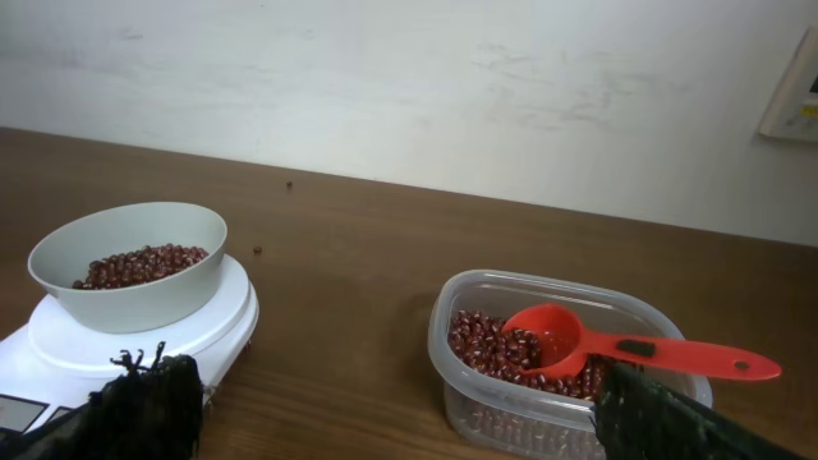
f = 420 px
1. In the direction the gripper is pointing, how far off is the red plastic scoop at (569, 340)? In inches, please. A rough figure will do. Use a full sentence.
Looking down the gripper's axis, the fingertips are behind the red plastic scoop at (569, 340) by 6 in.
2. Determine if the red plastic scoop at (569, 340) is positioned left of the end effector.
no
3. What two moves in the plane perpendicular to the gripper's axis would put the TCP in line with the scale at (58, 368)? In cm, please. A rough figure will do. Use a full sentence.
The in-plane displacement from the gripper axis to the scale at (58, 368) amounts to 22 cm left and 12 cm down.
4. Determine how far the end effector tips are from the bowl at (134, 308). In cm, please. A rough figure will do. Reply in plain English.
Straight-line range from the fingertips to the bowl at (134, 308): 24 cm.
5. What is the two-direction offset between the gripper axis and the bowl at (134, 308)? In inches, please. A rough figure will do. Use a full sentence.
In the end effector's frame, pointing the fingers straight at the bowl at (134, 308) calls for a shift of 7 in left and 3 in down.
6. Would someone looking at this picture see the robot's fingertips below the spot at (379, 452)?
No.
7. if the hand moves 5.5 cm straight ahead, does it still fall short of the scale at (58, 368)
yes
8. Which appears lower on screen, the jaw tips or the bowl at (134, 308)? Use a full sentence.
The jaw tips are lower in the image.
